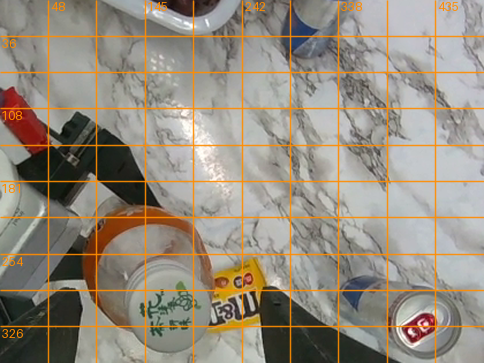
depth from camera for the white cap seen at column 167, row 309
14.3 cm
